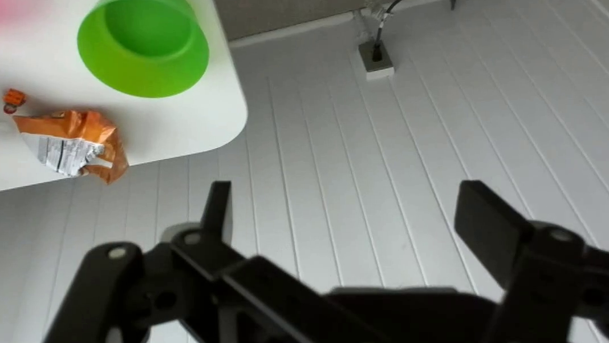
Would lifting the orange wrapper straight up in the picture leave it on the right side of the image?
No
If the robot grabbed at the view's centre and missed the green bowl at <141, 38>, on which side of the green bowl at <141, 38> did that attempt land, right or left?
Right
